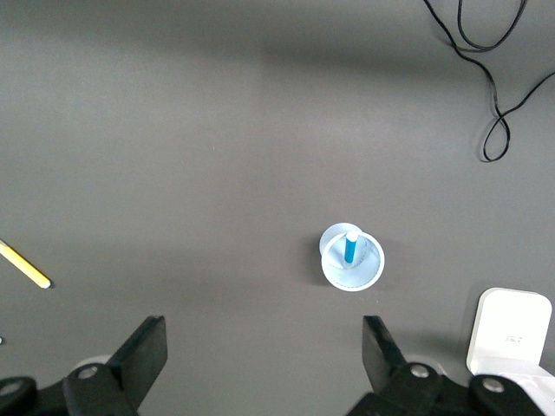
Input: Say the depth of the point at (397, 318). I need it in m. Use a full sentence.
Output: Along the camera's viewing axis, the point at (397, 318) is 0.597 meters out.
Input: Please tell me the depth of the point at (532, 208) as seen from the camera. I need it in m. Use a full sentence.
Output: From the lens, the point at (532, 208) is about 0.567 meters away.
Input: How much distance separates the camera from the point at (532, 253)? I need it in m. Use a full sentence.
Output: In camera coordinates, the point at (532, 253) has a depth of 0.577 meters.
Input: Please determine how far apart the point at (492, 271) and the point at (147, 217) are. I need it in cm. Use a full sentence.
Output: The point at (492, 271) and the point at (147, 217) are 61.0 centimeters apart.
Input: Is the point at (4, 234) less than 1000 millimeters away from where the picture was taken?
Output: yes
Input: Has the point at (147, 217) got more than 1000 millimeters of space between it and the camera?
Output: no
